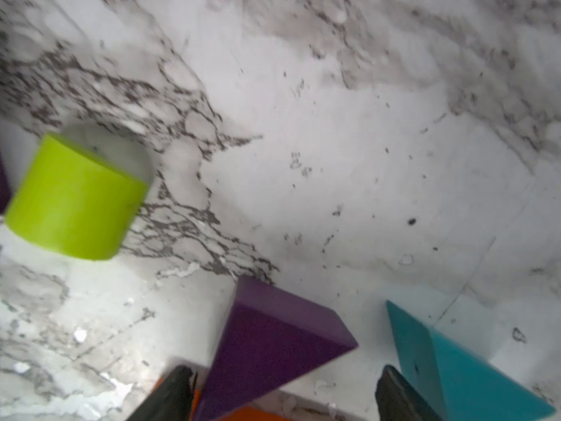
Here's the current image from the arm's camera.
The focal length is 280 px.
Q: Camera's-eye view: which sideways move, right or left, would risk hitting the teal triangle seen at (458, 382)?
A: right
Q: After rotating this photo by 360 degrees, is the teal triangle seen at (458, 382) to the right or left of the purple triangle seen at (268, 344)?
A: right
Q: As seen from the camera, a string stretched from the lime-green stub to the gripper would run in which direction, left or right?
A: right
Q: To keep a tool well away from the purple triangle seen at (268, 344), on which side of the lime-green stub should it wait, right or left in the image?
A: left
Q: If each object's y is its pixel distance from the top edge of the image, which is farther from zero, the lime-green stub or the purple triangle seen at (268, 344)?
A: the purple triangle
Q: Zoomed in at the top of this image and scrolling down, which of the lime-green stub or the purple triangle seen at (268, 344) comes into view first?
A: the lime-green stub
